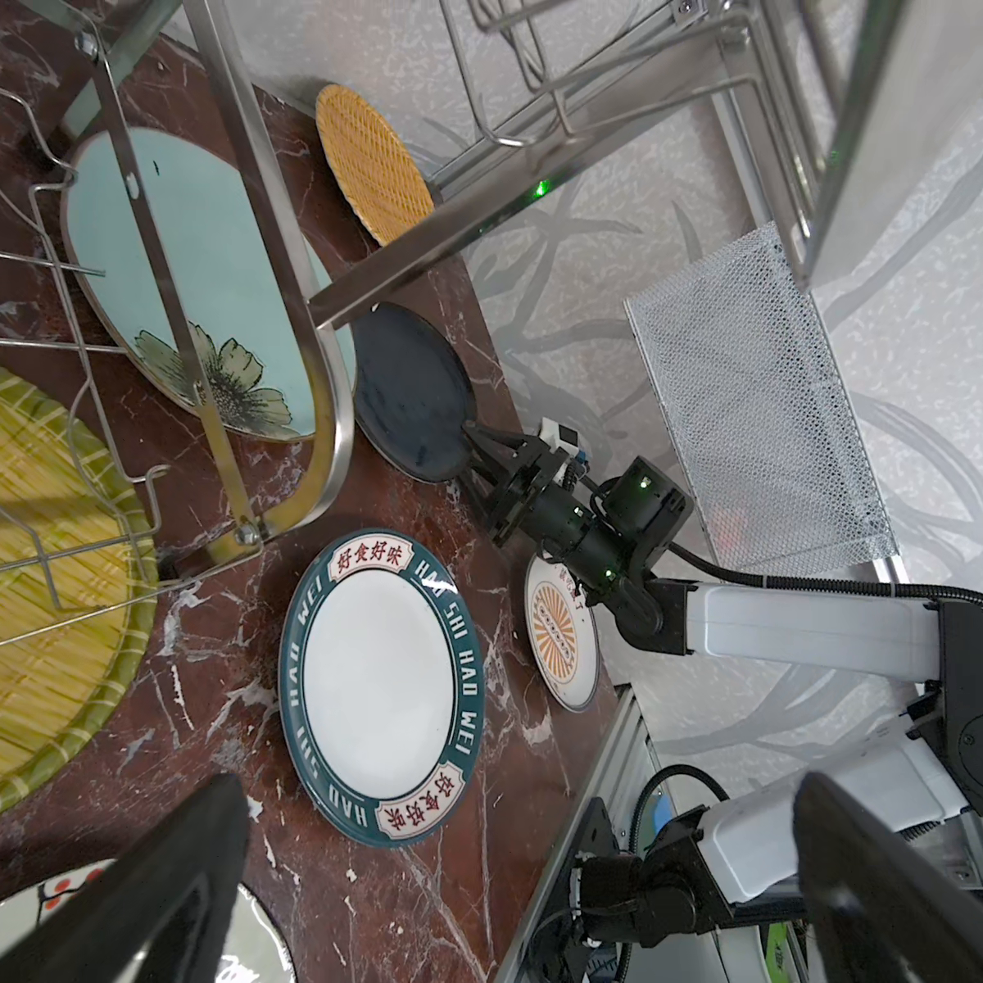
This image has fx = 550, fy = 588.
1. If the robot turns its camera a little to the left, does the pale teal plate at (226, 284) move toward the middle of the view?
yes
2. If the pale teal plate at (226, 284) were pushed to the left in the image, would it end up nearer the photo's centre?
no
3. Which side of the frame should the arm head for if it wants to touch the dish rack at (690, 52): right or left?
right
